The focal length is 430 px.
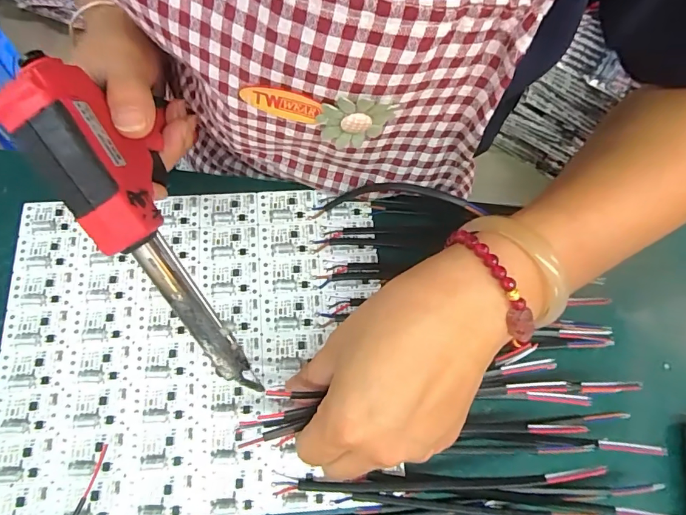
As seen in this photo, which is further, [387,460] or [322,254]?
[322,254]

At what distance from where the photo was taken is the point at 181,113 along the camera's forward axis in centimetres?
27.6

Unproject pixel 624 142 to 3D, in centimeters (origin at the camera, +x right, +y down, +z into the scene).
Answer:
(14.3, -5.8, 23.3)

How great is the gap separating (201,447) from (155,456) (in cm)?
2.5

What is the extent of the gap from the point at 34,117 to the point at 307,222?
16.7 centimetres

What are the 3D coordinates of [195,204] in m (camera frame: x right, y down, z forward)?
(-0.105, -0.037, 0.297)

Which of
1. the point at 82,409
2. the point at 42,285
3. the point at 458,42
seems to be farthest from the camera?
the point at 42,285

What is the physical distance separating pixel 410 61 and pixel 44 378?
266 mm

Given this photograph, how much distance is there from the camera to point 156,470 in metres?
0.23

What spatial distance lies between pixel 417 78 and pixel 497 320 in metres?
0.11

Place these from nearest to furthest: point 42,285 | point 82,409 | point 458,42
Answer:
point 458,42
point 82,409
point 42,285

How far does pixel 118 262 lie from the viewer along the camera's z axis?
27.5 cm

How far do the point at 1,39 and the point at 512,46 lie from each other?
91.4 cm

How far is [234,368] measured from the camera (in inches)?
8.82

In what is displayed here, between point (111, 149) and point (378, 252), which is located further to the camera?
point (378, 252)

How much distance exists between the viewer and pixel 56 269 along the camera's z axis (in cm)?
26.9

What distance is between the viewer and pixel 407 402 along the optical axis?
18.4 centimetres

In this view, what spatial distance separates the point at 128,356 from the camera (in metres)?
0.26

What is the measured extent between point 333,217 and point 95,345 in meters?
0.17

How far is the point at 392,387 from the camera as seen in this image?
0.599 feet

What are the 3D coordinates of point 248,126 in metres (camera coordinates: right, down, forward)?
(-0.053, -0.071, 0.236)

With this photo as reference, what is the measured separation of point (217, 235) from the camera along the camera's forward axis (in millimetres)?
290

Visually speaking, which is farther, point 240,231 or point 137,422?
point 240,231
